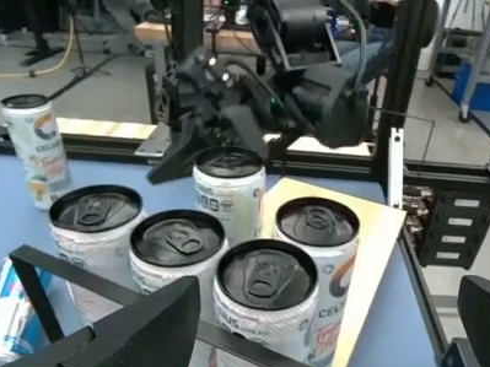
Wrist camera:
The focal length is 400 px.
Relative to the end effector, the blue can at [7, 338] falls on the left.
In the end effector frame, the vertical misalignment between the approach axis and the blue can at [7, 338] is 0.152 m down.
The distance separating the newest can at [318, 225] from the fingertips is 0.144 m.
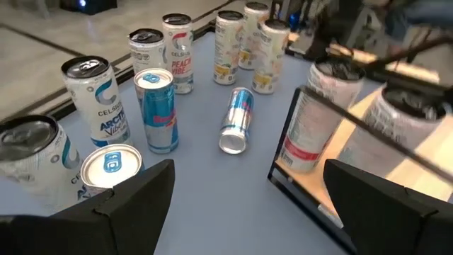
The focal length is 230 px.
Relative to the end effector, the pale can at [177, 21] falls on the left.
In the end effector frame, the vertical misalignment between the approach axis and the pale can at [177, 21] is 0.099 m up.
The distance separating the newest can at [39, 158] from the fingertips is 0.178 m.
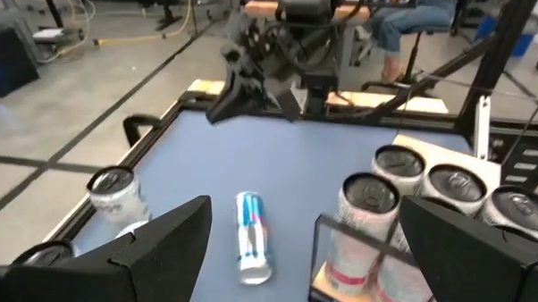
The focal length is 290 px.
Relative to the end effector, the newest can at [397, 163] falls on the right.
